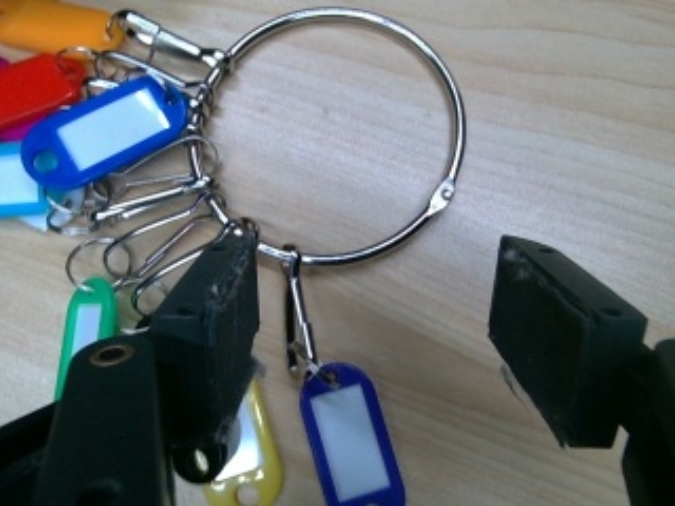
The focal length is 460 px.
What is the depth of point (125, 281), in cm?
13.6
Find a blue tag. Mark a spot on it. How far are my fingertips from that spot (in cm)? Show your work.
Where the fingertips would meet: pixel (375, 279), depth ~ 11.2 cm
Blue tag: pixel (351, 433), depth ~ 12.6 cm
Forward = object depth - fingertip depth = 12.6 - 11.2 = 1.4 cm
Right of the fingertips ~ -0.5 cm
Down from the fingertips ~ 4.3 cm
Total distance = sqrt(forward**2 + right**2 + down**2) = sqrt(1.4**2 + (-0.5)**2 + 4.3**2) = 4.5 cm
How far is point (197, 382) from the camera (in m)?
0.070
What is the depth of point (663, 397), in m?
0.061
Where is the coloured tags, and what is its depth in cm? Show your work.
Pixel: (51, 135)
Edges: (27, 170), (184, 96)
Span in the image = sqrt((184 - 27)**2 + (170 - 96)**2) = 174 px
Real span ~ 4.9 cm
Depth = focal length * real span / span in the image = 460 * 4.9 / 174 = 13.0 cm
